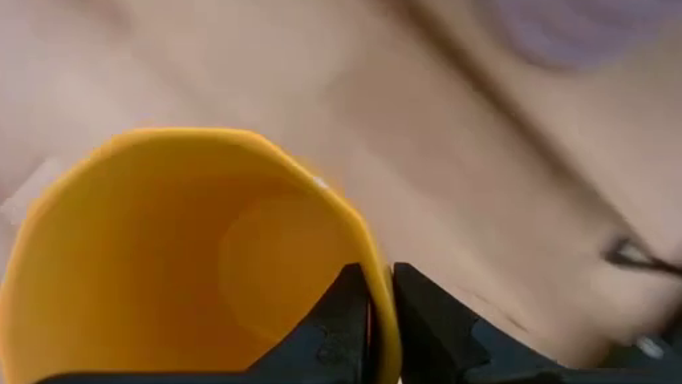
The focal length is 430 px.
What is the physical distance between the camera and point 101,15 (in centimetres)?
26.5

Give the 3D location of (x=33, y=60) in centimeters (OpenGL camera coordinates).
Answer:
(-18.5, 7.9, -26.1)

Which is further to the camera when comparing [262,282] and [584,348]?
[584,348]

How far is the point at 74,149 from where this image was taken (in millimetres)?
260

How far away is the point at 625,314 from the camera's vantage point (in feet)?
0.926

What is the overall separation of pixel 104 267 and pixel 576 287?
0.907ft

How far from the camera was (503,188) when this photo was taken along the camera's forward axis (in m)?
0.279

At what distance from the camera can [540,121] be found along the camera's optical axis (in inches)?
9.83

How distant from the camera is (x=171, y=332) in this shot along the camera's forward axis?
138mm

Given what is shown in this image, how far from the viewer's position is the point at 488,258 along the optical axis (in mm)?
277

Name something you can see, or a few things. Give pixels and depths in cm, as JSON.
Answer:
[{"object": "orange mug", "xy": [173, 257], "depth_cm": 14.2}]

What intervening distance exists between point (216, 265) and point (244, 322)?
0.080 ft

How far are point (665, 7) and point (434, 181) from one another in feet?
0.536

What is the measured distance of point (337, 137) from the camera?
0.894 feet

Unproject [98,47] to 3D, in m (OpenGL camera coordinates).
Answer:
(-0.147, 0.088, -0.264)

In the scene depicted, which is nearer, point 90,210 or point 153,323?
point 90,210

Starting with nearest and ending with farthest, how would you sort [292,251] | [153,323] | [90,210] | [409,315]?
[409,315] → [90,210] → [153,323] → [292,251]

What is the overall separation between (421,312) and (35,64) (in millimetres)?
287
